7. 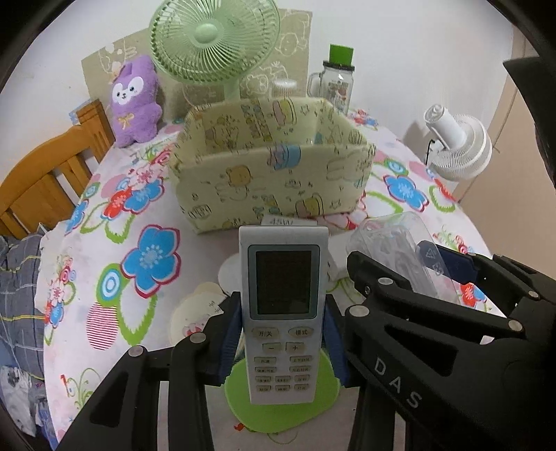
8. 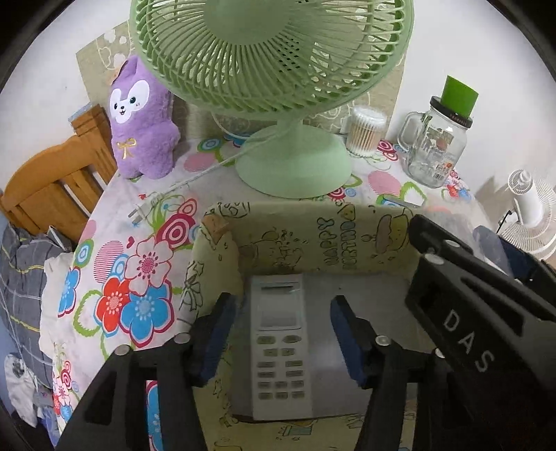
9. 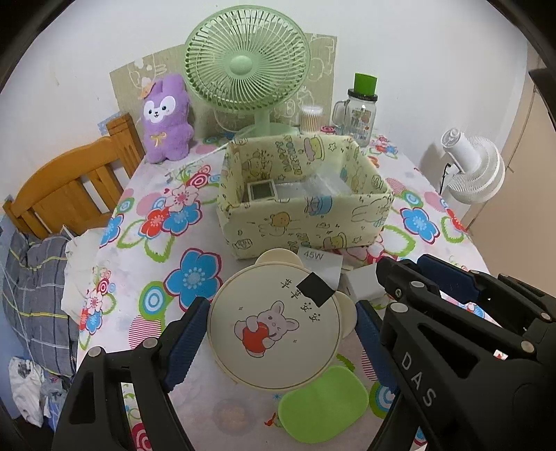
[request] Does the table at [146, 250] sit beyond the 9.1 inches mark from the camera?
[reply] Yep.
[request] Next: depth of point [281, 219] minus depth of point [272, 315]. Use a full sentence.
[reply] The depth gap between point [272, 315] and the farther point [281, 219] is 4.1 inches.
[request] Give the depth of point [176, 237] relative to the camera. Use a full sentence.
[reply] The camera depth at point [176, 237] is 12.0 inches.
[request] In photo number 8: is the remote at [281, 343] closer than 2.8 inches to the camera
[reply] Nope.
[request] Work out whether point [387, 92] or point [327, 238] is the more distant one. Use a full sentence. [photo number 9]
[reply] Of point [387, 92] and point [327, 238], the one with the larger depth is point [387, 92].
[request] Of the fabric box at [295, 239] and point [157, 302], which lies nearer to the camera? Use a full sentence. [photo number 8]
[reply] Out of the fabric box at [295, 239] and point [157, 302], closest to the camera is the fabric box at [295, 239].
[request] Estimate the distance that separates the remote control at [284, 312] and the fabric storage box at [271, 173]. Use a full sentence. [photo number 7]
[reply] The segment joining the remote control at [284, 312] and the fabric storage box at [271, 173] has a length of 4.7 inches.
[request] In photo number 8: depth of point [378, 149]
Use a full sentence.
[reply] Along the camera's viewing axis, point [378, 149] is 13.2 inches out.
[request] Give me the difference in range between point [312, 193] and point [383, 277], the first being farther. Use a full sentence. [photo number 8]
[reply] The extra depth of point [312, 193] over point [383, 277] is 2.8 inches.
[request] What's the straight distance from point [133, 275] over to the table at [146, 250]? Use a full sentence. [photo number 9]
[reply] The direct distance between point [133, 275] and the table at [146, 250] works out to 1.9 inches.
